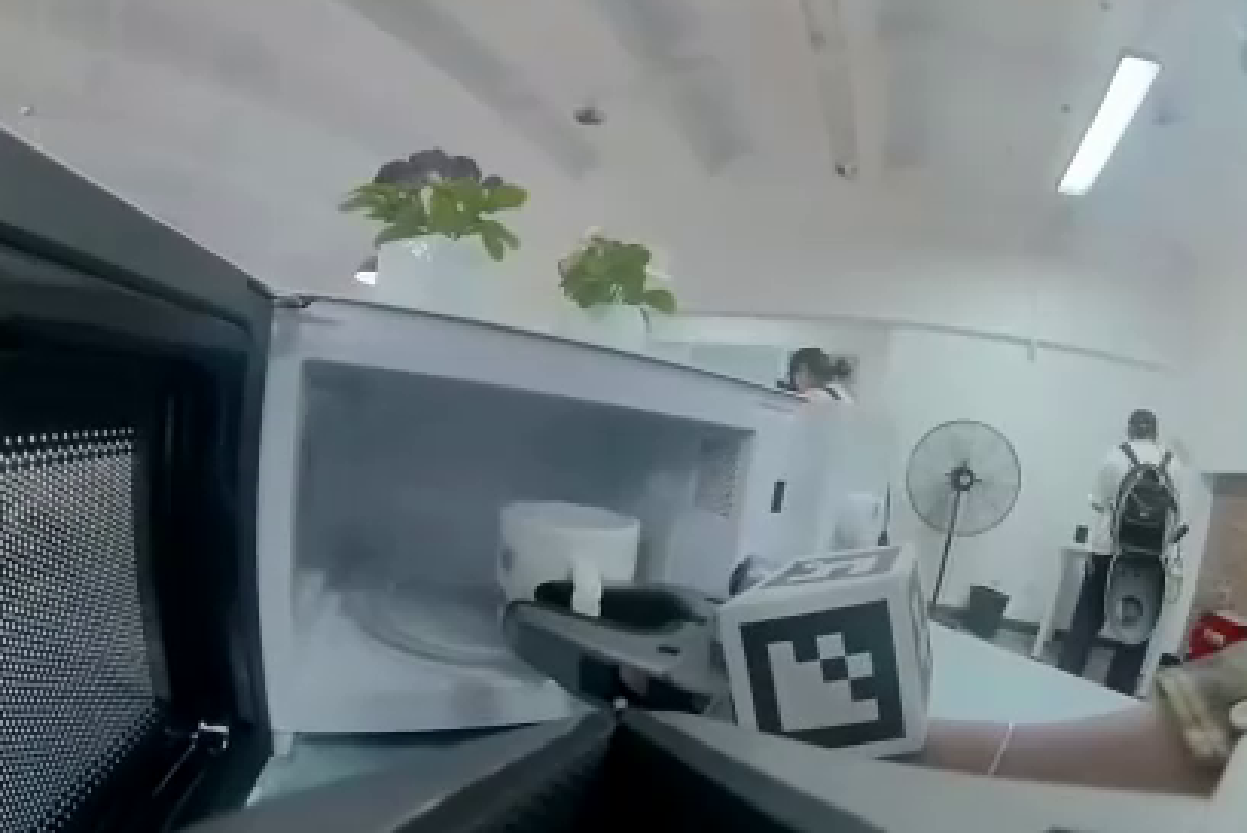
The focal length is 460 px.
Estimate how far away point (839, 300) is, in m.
3.352
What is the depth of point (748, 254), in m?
3.702
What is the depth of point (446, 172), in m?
0.287
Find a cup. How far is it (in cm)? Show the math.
Location: (568, 550)
Edges: (497, 547), (636, 567)
Size in pixels = √((636 - 497)² + (567 - 547)²) = 140 px
Physical size ≈ 9.2 cm
Distance = focal length × physical size / size in pixels = 460 × 9.2 / 140 = 30.2 cm
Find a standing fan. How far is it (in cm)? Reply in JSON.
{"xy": [964, 480], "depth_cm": 278.9}
